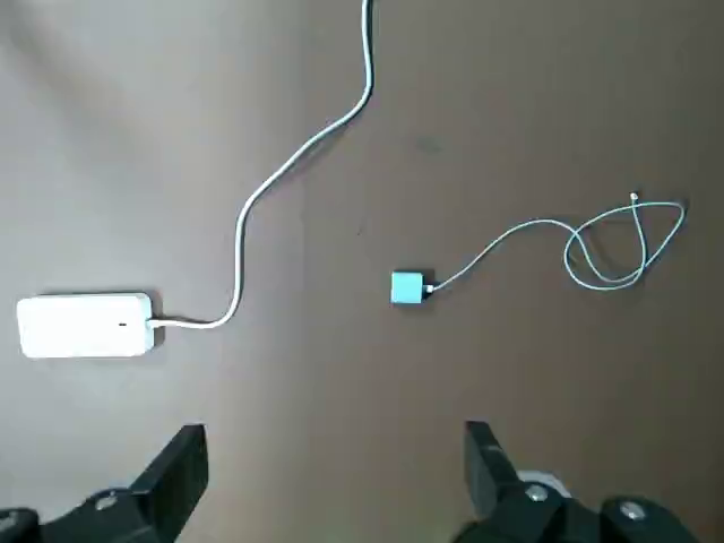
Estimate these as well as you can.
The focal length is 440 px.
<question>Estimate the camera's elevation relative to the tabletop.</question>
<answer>Approx. 0.630 m</answer>
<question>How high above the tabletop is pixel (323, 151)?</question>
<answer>Approx. 0.000 m</answer>
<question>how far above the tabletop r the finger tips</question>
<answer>Approx. 0.482 m</answer>
